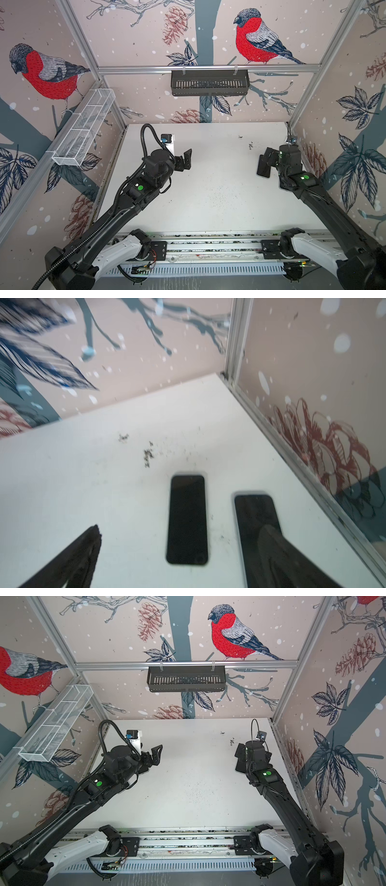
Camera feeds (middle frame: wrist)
The axial distance from the jaws to the phones at <186, 518> is 15 cm.
In the photo, the phones at <186, 518> is found to the right of the gripper.
